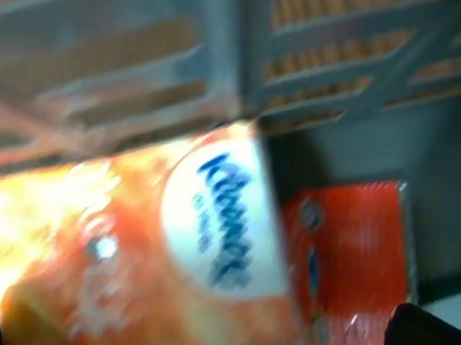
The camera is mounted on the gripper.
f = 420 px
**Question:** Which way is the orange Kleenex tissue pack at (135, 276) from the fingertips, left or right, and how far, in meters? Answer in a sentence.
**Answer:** Relative to the jaws, the side-to-side position of the orange Kleenex tissue pack at (135, 276) is 0.010 m to the left.

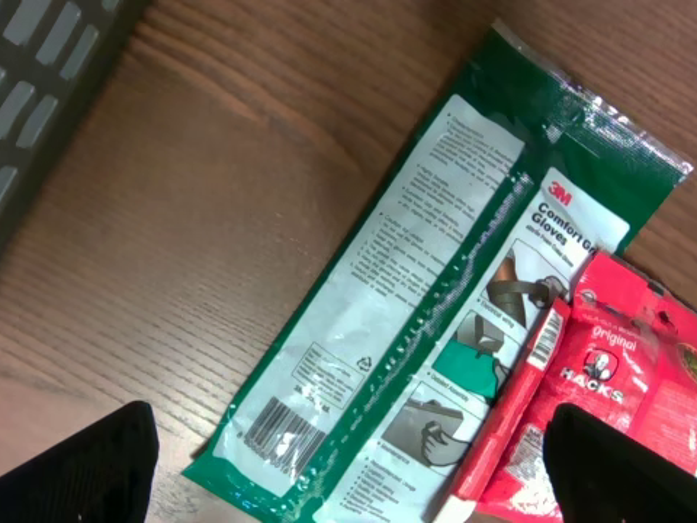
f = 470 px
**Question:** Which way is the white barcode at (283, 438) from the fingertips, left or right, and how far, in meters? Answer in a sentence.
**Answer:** Relative to the jaws, the side-to-side position of the white barcode at (283, 438) is 0.034 m to the left.

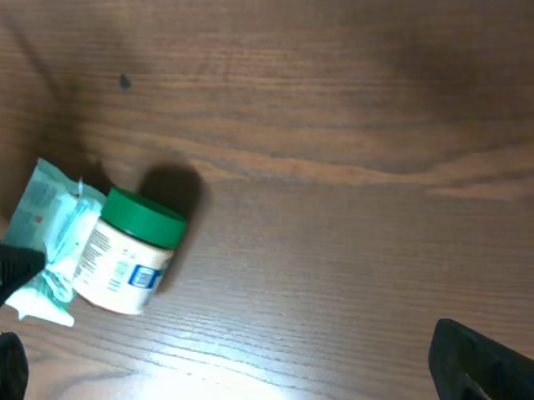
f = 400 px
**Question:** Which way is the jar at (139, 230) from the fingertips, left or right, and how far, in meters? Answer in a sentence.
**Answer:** Relative to the jaws, the side-to-side position of the jar at (139, 230) is 0.060 m to the left.

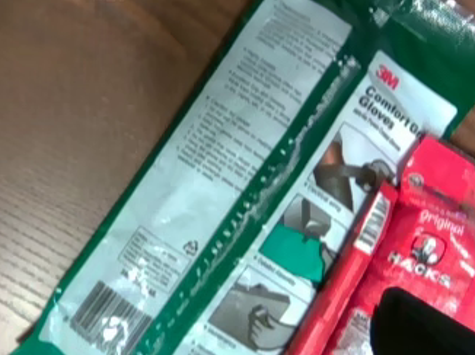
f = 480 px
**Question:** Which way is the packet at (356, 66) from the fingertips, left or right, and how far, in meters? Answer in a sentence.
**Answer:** Relative to the jaws, the side-to-side position of the packet at (356, 66) is 0.102 m to the right.

